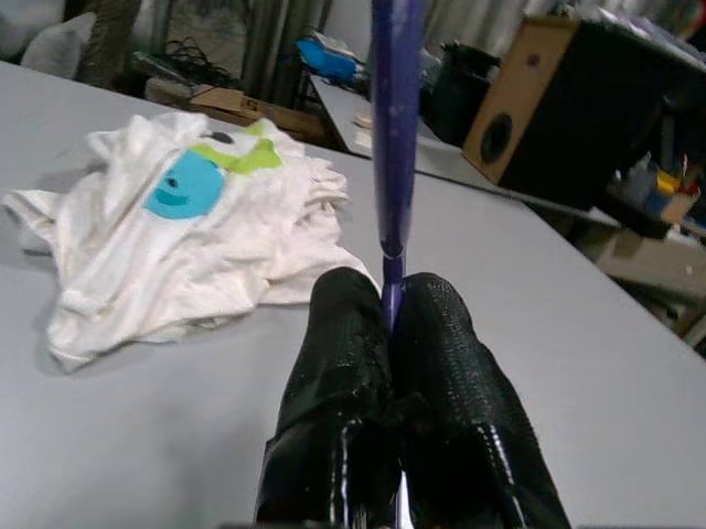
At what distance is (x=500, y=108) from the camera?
982 millimetres

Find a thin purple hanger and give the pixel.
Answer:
[395, 110]

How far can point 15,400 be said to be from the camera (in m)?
0.233

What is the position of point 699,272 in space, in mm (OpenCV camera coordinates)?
(901, 25, 1150)

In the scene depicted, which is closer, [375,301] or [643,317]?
[375,301]

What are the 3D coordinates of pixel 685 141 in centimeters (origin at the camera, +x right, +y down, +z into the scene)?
(78.7, -28.9, 104.6)

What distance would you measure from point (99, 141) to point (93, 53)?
45.29 inches

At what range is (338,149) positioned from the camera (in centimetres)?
88.3

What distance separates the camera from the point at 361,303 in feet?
0.252

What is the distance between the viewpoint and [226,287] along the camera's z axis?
0.340 m

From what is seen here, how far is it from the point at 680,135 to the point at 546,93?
1.443ft

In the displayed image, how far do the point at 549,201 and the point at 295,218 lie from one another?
2.383 feet

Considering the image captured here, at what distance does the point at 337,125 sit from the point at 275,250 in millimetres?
636

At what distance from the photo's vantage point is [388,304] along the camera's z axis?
0.083 metres

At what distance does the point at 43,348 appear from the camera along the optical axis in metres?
0.264

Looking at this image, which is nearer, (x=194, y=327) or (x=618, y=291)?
(x=194, y=327)

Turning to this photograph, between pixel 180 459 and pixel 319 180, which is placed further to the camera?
pixel 319 180

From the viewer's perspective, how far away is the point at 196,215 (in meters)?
0.358
